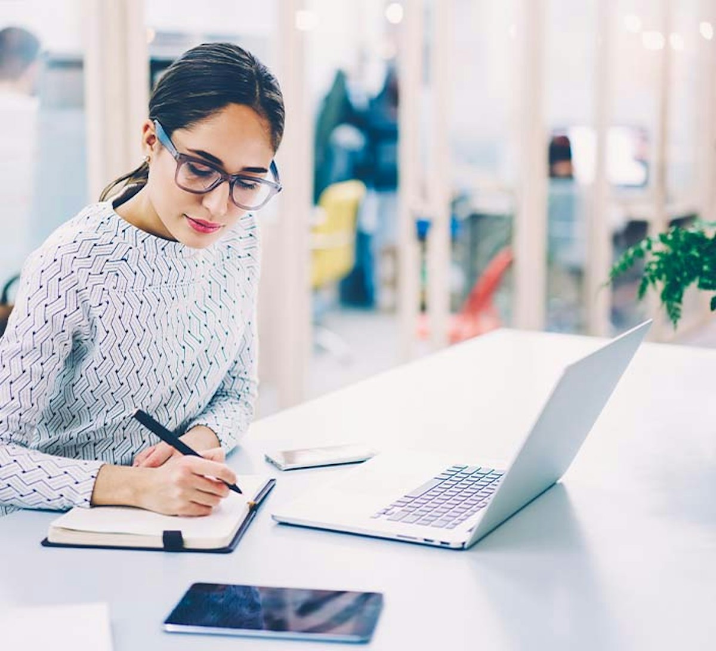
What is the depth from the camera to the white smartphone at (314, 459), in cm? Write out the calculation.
Edges: (266, 462), (376, 453)
True span across the view ≈ 16.0 cm
Span in pixels = √((376 − 266)² + (462 − 453)²) = 110 px
Focal length ≈ 1060 px
Distance from the camera = focal length × true span ÷ span in pixels = 1060 × 16.0 ÷ 110 = 154.2 cm
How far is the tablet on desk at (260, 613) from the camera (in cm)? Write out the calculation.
Edges: (173, 607), (380, 619)
True span across the view ≈ 19.9 cm
Span in pixels = √((380 − 173)² + (619 − 607)²) = 207 px
Distance from the camera = focal length × true span ÷ span in pixels = 1060 × 19.9 ÷ 207 = 101.9 cm
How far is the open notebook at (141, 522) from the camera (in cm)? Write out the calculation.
Edges: (42, 542), (265, 500)
True span across the view ≈ 26.0 cm
Span in pixels = √((265 − 42)² + (542 − 500)²) = 227 px
Distance from the camera = focal length × true span ÷ span in pixels = 1060 × 26.0 ÷ 227 = 121.4 cm
